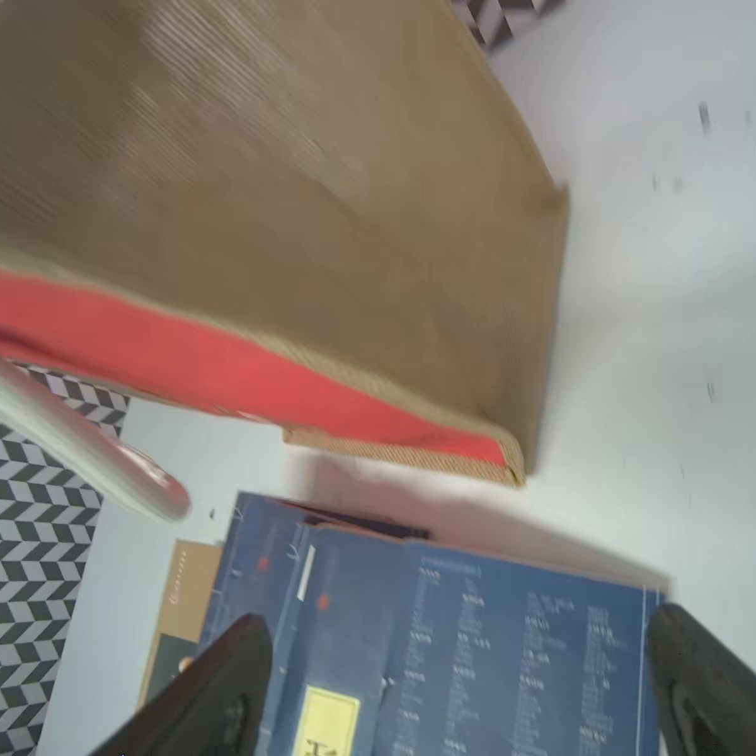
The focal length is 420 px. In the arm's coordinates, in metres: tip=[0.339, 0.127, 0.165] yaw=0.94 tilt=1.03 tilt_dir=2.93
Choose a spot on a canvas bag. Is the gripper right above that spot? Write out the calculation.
Canvas bag: at (230, 206)
Spot straight below the gripper: (576, 616)
Error right in the picture ≈ -0.048 m
Error up in the picture ≈ 0.113 m
Picture right, in the arm's axes = (cos(yaw), sin(yaw)) = (cos(0.94), sin(0.94)) = (0.590, 0.808)
Picture up, in the arm's axes = (-sin(yaw), cos(yaw)) = (-0.808, 0.590)
Move = error right × picture right + error up × picture up = -0.048 × (0.590, 0.808) + 0.113 × (-0.808, 0.590) = (-0.120, 0.028) m
Target = tip + move = (0.339, 0.127) + (-0.120, 0.028) = (0.219, 0.155) m
Length of the move = √((-0.120)² + 0.028²) = 0.123 m
Lined up (within 0.02 m)? 0.123 ≥ 0.02, so no
